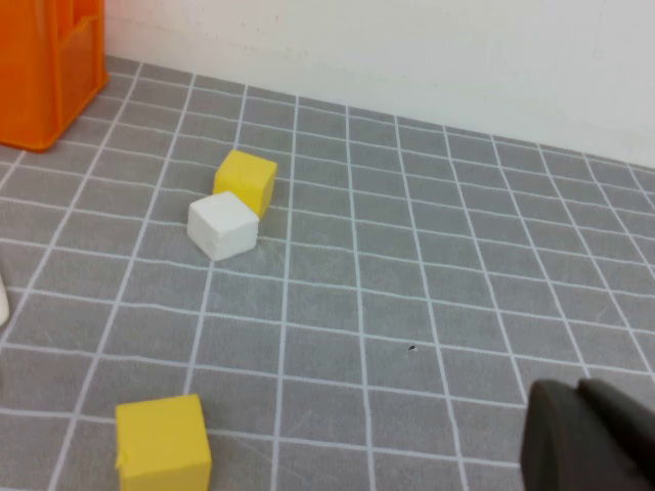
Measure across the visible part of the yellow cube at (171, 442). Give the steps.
Actual size ~ 3.7 cm
Edge pixels: (117, 442), (208, 442)
Size in the image = 208 - 117 = 91 px
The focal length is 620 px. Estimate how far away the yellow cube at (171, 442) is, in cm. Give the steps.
Distance from the camera = focal length * actual size / size in the image = 620 * 3.7 / 91 = 25.2 cm
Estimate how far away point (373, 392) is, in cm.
35.4
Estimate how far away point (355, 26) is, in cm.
58.0
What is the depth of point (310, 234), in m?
0.452
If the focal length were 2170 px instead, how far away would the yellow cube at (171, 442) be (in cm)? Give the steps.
Distance from the camera = focal length * actual size / size in the image = 2170 * 3.7 / 91 = 88.2 cm
